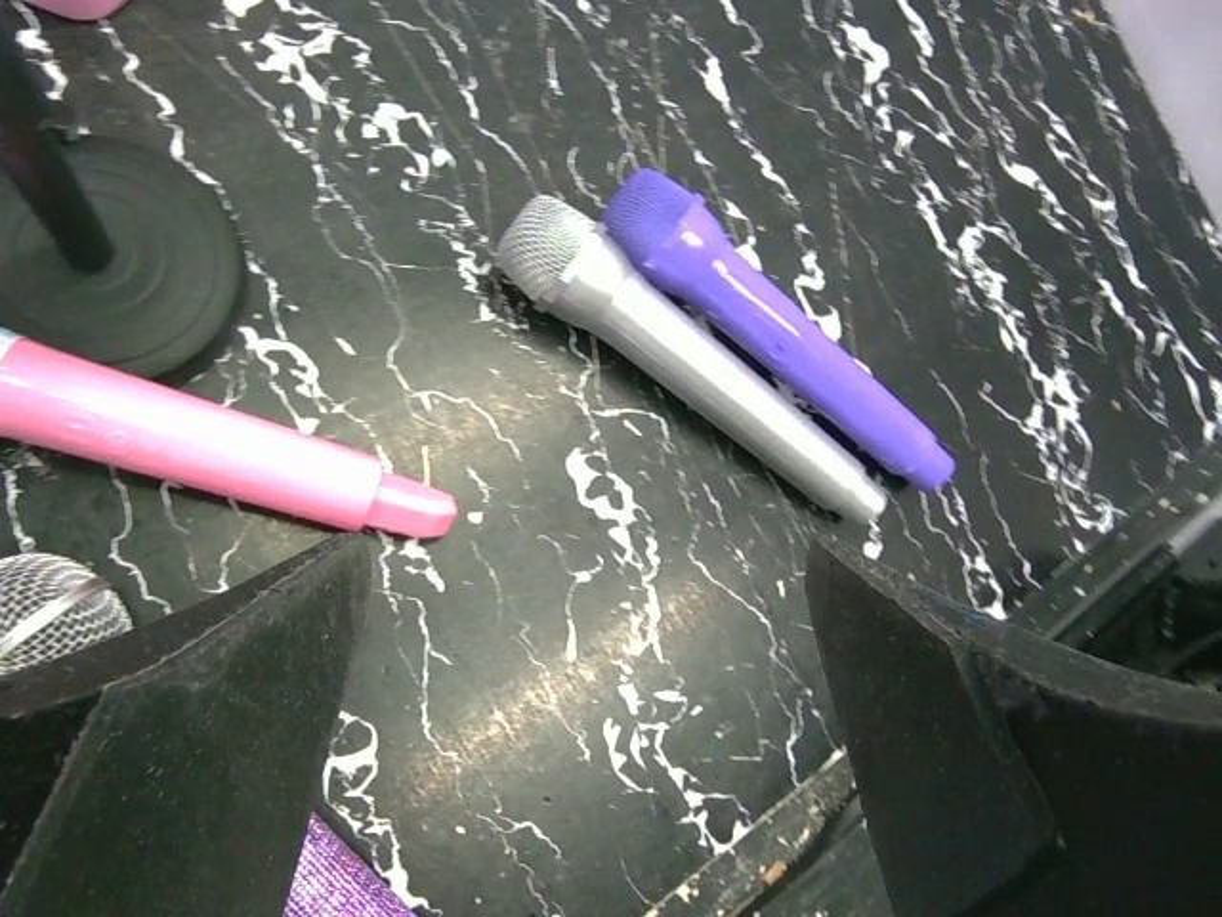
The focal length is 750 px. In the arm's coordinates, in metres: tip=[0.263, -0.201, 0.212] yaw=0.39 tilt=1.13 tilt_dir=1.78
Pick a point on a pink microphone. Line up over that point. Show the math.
Pink microphone: at (73, 405)
Spot straight below the gripper: (430, 598)
Gap right in the image ≈ -0.133 m
Gap up in the image ≈ 0.060 m
Image right, in the arm's axes = (cos(yaw), sin(yaw)) = (cos(0.39), sin(0.39)) = (0.925, 0.380)
Image up, in the arm's axes = (-sin(yaw), cos(yaw)) = (-0.380, 0.925)
Move = gap right × image right + gap up × image up = -0.133 × (0.925, 0.380) + 0.060 × (-0.380, 0.925) = (-0.146, 0.005) m
New position = tip + move = (0.263, -0.201) + (-0.146, 0.005) = (0.117, -0.196) m
Length of the move = √((-0.146)² + 0.005²) = 0.146 m
Lined up already (within 0.02 m)? 0.146 ≥ 0.02, so no
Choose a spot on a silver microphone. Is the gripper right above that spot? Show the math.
Silver microphone: at (62, 610)
Spot straight below the gripper: (430, 598)
Gap right in the image ≈ -0.127 m
Gap up in the image ≈ -0.009 m
Image right, in the arm's axes = (cos(yaw), sin(yaw)) = (cos(0.39), sin(0.39)) = (0.925, 0.380)
Image up, in the arm's axes = (-sin(yaw), cos(yaw)) = (-0.380, 0.925)
Move = gap right × image right + gap up × image up = -0.127 × (0.925, 0.380) + (-0.009) × (-0.380, 0.925) = (-0.114, -0.057) m
New position = tip + move = (0.263, -0.201) + (-0.114, -0.057) = (0.149, -0.258) m
Length of the move = √((-0.114)² + (-0.057)²) = 0.127 m
Lined up (within 0.02 m)? 0.127 ≥ 0.02, so no
